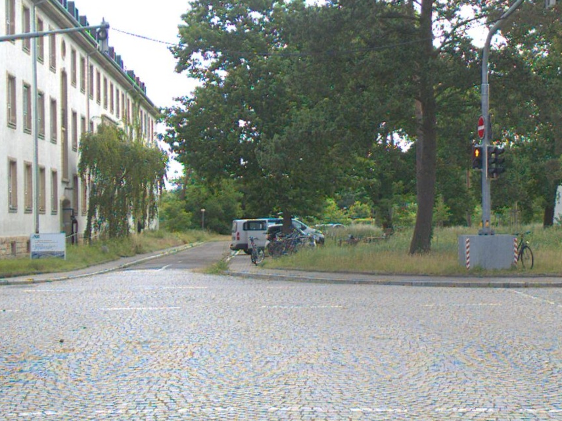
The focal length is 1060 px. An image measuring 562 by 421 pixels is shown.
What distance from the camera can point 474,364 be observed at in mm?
11373

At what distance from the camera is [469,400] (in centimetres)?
906

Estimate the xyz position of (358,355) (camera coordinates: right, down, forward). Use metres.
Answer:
(0.89, 1.59, 12.13)

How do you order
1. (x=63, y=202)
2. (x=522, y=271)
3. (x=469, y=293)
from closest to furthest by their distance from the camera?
(x=469, y=293)
(x=522, y=271)
(x=63, y=202)

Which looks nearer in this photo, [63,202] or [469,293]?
[469,293]

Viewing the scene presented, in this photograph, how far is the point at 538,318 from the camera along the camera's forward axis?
16.8 m

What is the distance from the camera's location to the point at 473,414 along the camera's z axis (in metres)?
8.49

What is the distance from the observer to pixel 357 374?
1080 centimetres

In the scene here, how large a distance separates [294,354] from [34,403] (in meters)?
3.80

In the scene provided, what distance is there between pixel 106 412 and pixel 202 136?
41152mm

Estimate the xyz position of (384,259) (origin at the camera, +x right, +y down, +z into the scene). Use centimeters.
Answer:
(314, 144, 3230)

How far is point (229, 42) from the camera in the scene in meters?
49.7

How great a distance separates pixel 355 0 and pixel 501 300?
16.3 meters

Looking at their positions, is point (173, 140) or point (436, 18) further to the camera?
point (173, 140)

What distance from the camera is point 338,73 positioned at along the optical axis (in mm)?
35856

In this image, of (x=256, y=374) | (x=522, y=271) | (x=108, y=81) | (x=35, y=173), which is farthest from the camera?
(x=108, y=81)

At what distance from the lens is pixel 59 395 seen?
9723mm

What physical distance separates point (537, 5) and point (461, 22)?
734cm

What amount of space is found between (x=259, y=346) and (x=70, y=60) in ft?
160

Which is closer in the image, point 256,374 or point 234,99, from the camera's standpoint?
point 256,374

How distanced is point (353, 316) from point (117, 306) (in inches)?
193

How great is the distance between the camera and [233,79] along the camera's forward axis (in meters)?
48.0

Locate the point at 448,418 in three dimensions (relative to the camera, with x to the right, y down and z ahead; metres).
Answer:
(1.31, 1.55, 8.24)
